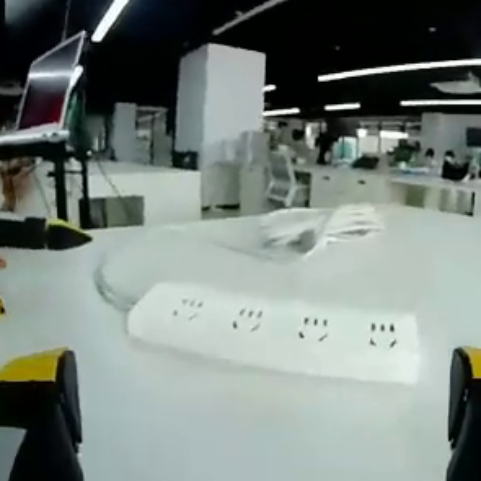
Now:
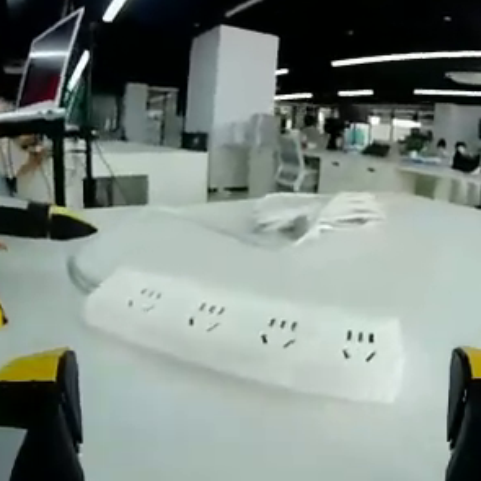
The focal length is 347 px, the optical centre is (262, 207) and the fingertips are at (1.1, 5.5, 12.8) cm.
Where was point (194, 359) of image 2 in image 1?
[218, 362]
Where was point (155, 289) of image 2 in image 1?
[192, 301]
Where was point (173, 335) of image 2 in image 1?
[208, 342]
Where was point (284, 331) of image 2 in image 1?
[302, 336]
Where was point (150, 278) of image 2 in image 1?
[186, 291]
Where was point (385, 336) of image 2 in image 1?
[404, 329]
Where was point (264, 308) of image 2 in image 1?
[284, 317]
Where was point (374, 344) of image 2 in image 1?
[395, 334]
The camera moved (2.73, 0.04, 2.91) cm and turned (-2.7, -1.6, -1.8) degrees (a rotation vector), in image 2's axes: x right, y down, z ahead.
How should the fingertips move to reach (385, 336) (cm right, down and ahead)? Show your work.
Match in image 1: (404, 329)
Lens distortion: too large to triangulate
Depth ≈ 17.6 cm
Right of the camera ≈ 6.9 cm
Down from the camera ≈ 7.2 cm
From the fingertips = (right, down, depth) - fingertips = (6.9, 7.2, 17.6) - (1.1, 5.5, 12.8) = (5.8, 1.7, 4.8) cm
Between the fingers? no
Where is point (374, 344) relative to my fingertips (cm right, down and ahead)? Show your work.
Match in image 1: (395, 334)
Lens distortion: too large to triangulate
Depth ≈ 17.1 cm
Right of the camera ≈ 6.1 cm
Down from the camera ≈ 7.4 cm
From the fingertips = (right, down, depth) - fingertips = (6.1, 7.4, 17.1) - (1.1, 5.5, 12.8) = (5.0, 1.9, 4.3) cm
Between the fingers? no
